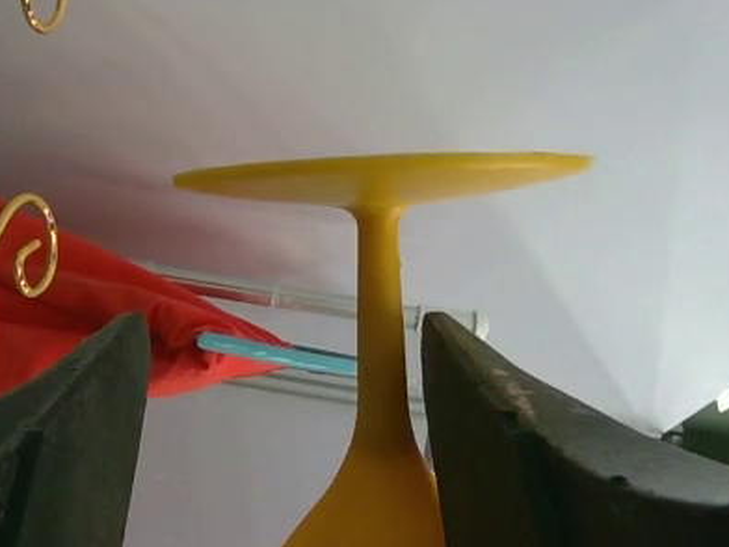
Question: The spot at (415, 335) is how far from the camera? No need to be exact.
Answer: 65 cm.

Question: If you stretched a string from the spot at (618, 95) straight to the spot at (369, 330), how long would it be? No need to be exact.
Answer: 46 cm.

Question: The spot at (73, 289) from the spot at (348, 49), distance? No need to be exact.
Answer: 26 cm.

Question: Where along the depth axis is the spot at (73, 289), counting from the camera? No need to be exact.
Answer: 50 cm.

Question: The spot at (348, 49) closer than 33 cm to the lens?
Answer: No.

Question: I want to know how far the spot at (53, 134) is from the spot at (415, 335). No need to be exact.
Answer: 37 cm.

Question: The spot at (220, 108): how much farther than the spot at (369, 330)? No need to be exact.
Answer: 44 cm.

